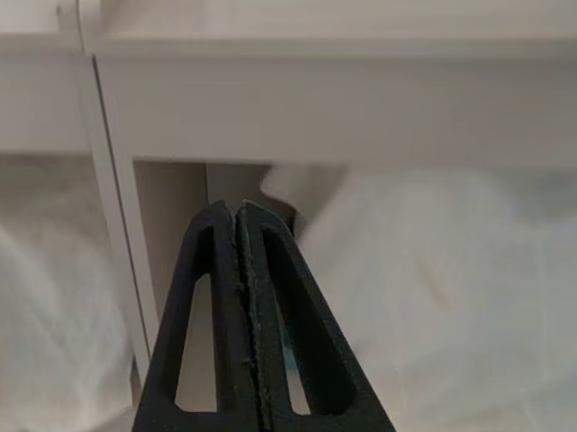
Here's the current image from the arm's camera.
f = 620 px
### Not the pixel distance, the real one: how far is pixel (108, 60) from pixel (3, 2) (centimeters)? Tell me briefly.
The estimated distance from pixel (3, 2) to pixel (108, 60) is 10.1 centimeters.

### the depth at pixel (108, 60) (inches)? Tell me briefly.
The distance from the camera to pixel (108, 60) is 16.3 inches.

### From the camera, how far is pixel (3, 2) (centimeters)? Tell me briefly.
Along the camera's viewing axis, pixel (3, 2) is 43.4 centimeters out.

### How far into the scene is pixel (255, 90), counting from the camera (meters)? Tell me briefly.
The distance between the lens and pixel (255, 90) is 0.428 meters.

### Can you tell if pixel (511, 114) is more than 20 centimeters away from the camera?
Yep.

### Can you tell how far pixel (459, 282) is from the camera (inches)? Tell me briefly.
Pixel (459, 282) has a depth from the camera of 26.4 inches.

